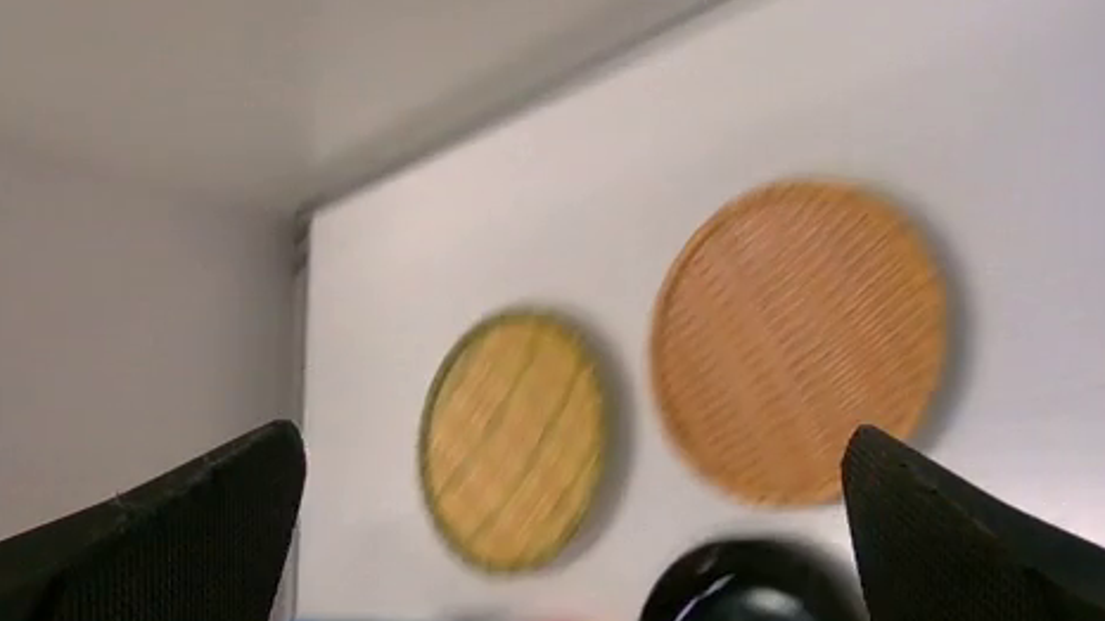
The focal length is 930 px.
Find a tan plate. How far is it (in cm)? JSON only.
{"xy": [797, 344], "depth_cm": 50.5}
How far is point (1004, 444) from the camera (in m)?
0.436
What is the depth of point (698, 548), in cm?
51.5
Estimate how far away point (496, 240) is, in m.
0.689
